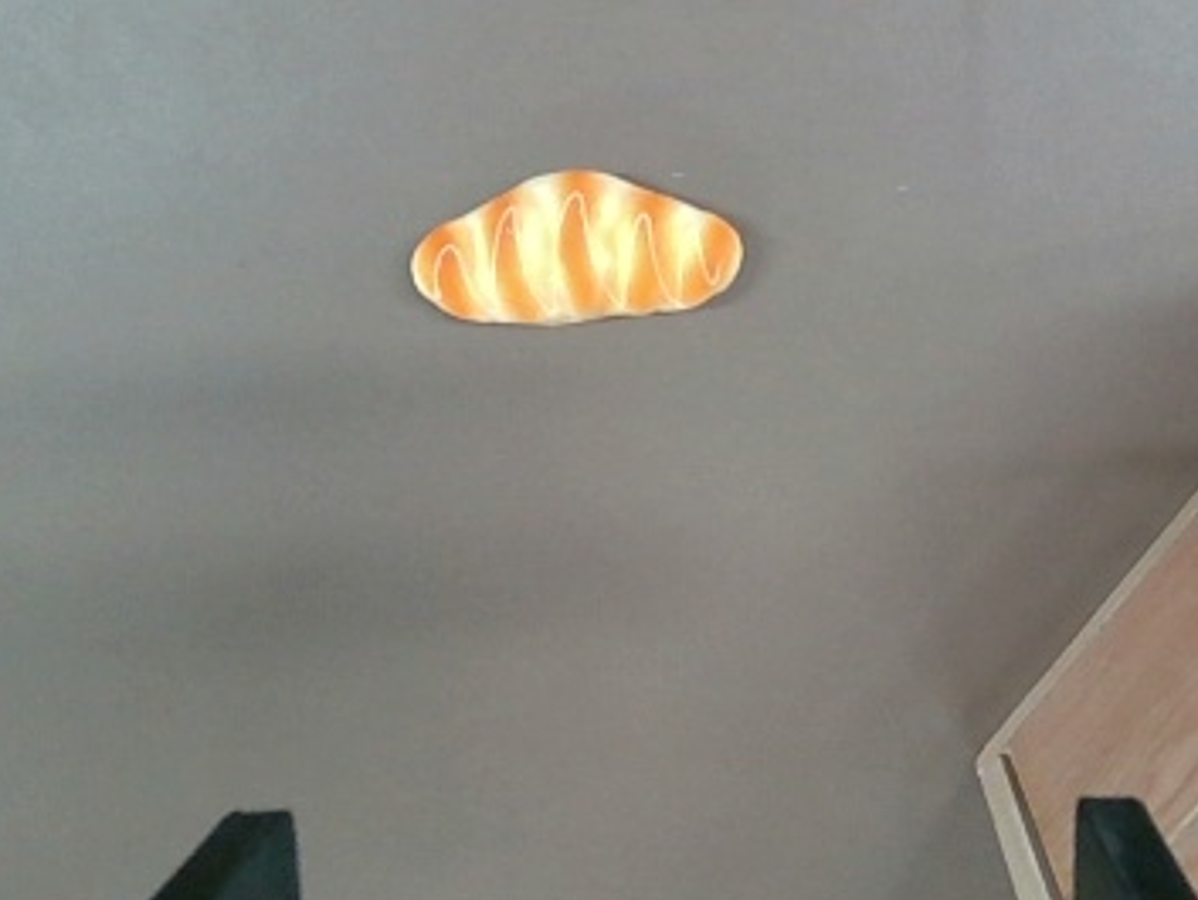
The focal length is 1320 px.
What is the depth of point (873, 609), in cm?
59.2
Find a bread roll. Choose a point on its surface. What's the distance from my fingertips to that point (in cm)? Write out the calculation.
Where the fingertips would meet: pixel (679, 763), depth ≈ 16.3 cm
Bread roll: pixel (578, 246), depth ≈ 54.0 cm
Ahead = object depth − fingertip depth = 54.0 − 16.3 = 37.7 cm
Right of the fingertips ≈ -6.9 cm
Down from the fingertips ≈ -9.1 cm
Total distance = √(ahead² + right² + down²) = √(37.7² + (-6.9)² + (-9.1)²) = 39.4 cm
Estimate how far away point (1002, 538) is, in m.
0.586
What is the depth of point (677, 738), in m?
0.603
